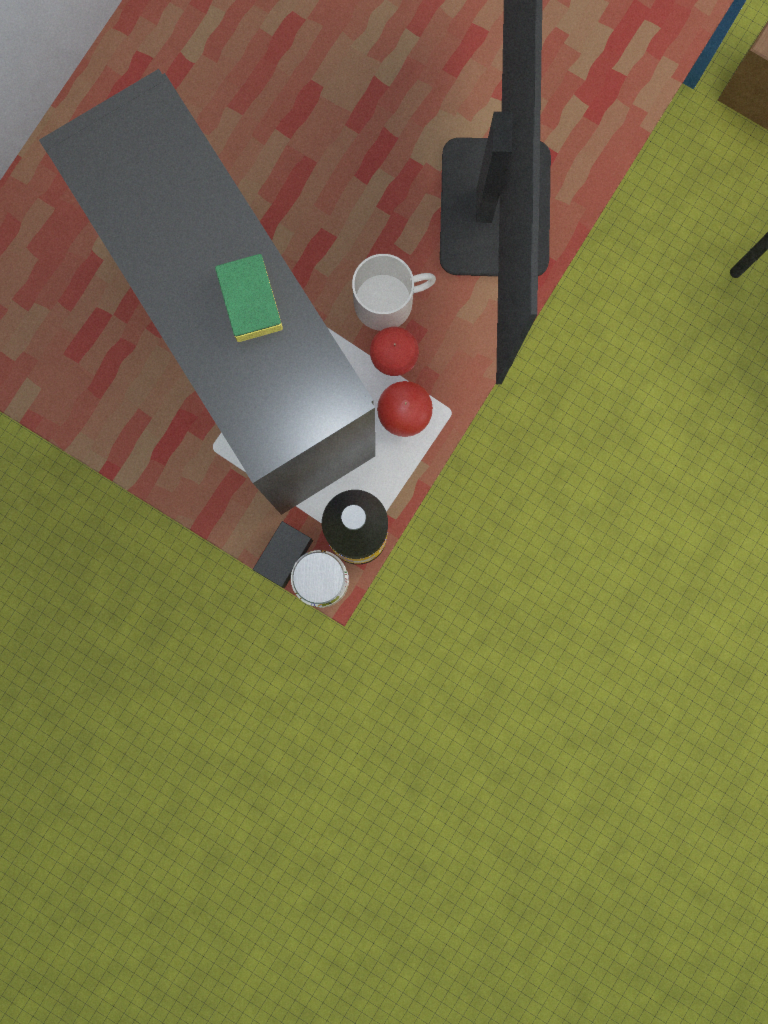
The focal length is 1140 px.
Prompt: Depth check: which is nearer the camera, the bottle at pixel (355, 526) or the spot at (638, 192)?
Response: bottle at pixel (355, 526)

Prompt: Depth check: which is nearer the camera, the spot at (268, 178) or the spot at (242, 354)?
Response: spot at (242, 354)

Prompt: Depth check: which is nearer the camera, the jar at pixel (319, 578) or the spot at (171, 320)?
Response: spot at (171, 320)

Prompt: Tell me how far into the scene the spot at (391, 291) sits, measured from the camera. Give it in m.
Response: 1.78

Prompt: Depth of the monitor at pixel (508, 181) from the viewer? Give it in m.
Response: 1.56

